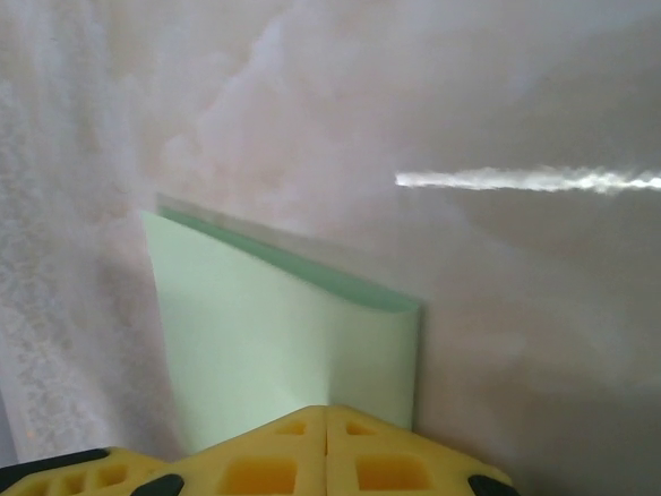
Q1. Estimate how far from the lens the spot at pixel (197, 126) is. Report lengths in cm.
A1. 10.7 centimeters.

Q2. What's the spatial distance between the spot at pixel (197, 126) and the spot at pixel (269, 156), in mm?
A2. 27 millimeters.

